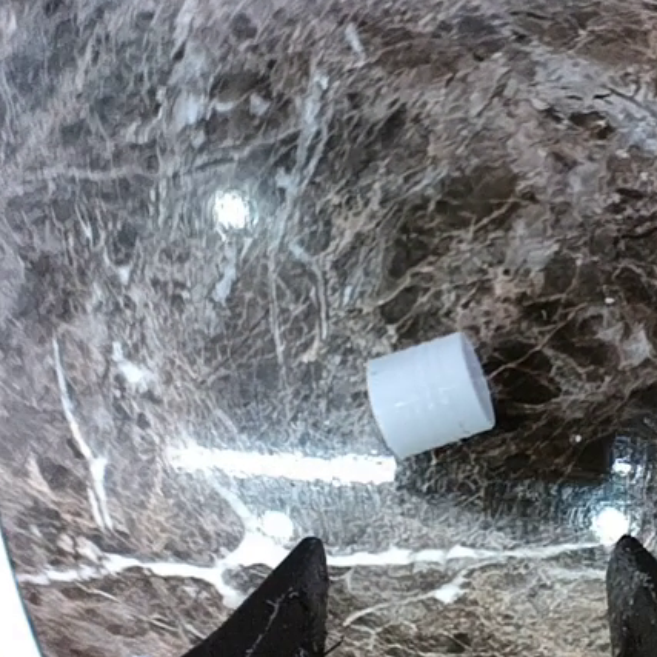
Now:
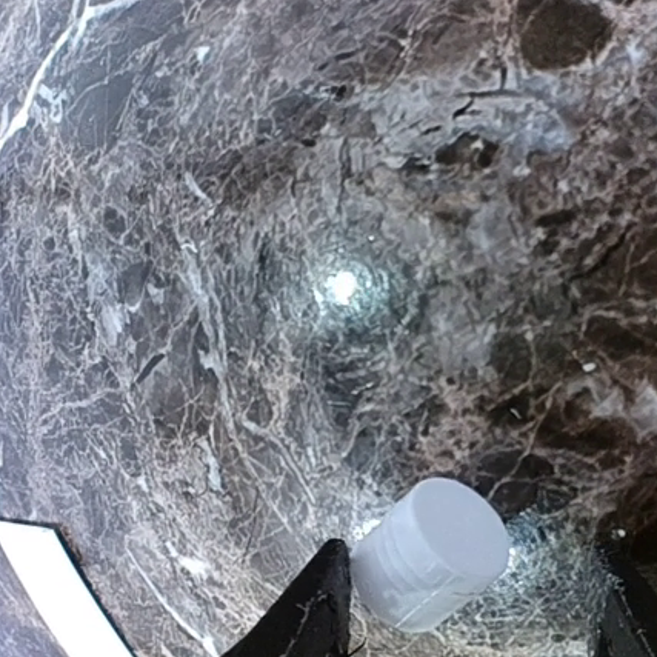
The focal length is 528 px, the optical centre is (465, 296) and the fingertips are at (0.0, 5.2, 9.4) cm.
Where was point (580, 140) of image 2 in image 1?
out of view
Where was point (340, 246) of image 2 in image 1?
[467, 141]
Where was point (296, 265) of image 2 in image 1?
[420, 138]
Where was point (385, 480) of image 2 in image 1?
[407, 336]
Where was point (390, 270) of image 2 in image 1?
[499, 174]
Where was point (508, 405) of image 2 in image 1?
[541, 306]
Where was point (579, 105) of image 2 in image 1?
out of view
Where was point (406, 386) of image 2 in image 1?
[468, 264]
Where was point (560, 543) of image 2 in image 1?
[529, 433]
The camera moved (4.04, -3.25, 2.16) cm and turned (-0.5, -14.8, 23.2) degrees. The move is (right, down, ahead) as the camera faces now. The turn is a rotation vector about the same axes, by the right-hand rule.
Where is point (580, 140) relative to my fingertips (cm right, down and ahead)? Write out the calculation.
Match in image 1: out of view, so can't triangulate
Estimated depth ≈ 8.3 cm
Right of the camera ≈ 1.9 cm
Down from the camera ≈ -2.6 cm
Offset = (right, down, depth) − fingertips = (1.9, -2.6, 8.3) − (0.0, 5.2, 9.4) = (1.9, -7.8, -1.1) cm
Is that point where the fingertips would close? no
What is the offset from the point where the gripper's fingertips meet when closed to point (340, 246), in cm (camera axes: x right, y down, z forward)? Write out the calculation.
Match in image 1: (467, 141)
Lens distortion: small
With the camera's turn undone = (467, 141) rotated by (0.5, 14.8, -23.2) degrees = (538, 117)
Shift in x = 538 − 340 = 198 px
Pixels from centre = 538 − 465 = 73 px
Depth = (focal length × move right − pixels from centre × move ahead) ÷ shift = (528 × 4.04 − 73 × 2.16) ÷ 198 = (2133.12 − 157.68) ÷ 198 = 1975.44 ÷ 198 = 10.0 cm
Right of the camera = (x − centre x) × depth ÷ focal length = (340 − 465) × 10.0 ÷ 528 = -2.4 cm
Down from the camera = (y − centre y) × depth ÷ focal length = (246 − 296) × 10.0 ÷ 528 = -0.9 cm
Offset = (right, down, depth) − fingertips = (-2.4, -0.9, 10.0) − (0.0, 5.2, 9.4) = (-2.4, -6.1, 0.6) cm
Is that point where the fingertips would close? no
